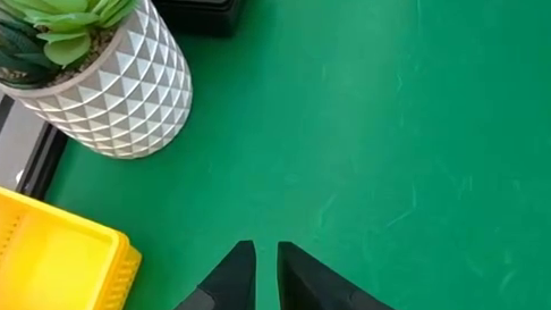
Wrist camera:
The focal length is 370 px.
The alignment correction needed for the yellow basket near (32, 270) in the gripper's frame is 0.199 metres to the left and 0.124 metres down.
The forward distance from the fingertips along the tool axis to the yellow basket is 0.200 metres.
